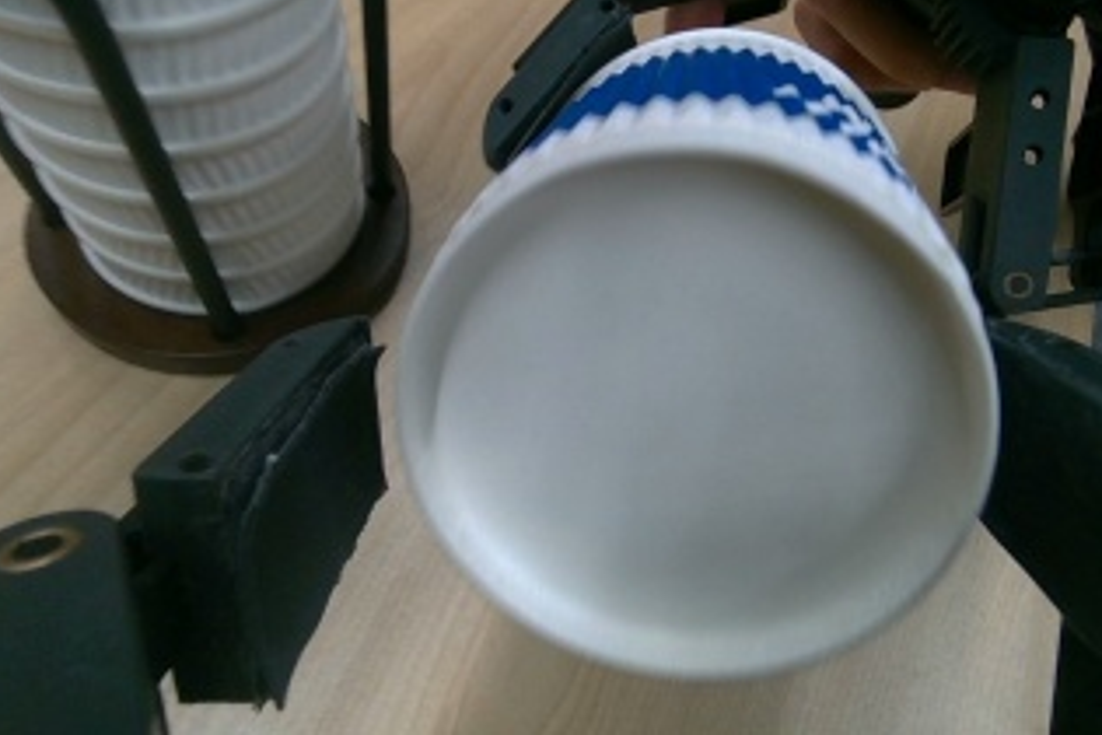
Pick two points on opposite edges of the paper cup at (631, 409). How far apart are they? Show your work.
Real span ≈ 5.4 cm
Edges: (431, 523), (940, 235)
Span in pixels = √((940 − 431)² + (523 − 235)²) = 585 px
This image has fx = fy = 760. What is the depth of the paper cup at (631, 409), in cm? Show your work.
Depth = focal length × real span / span in pixels = 760 × 5.4 / 585 = 7.0 cm
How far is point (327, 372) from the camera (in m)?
0.083
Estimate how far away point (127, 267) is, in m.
0.189
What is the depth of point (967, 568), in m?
0.210
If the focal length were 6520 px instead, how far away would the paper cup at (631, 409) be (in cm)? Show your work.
Depth = focal length × real span / span in pixels = 6520 × 5.4 / 585 = 60.2 cm
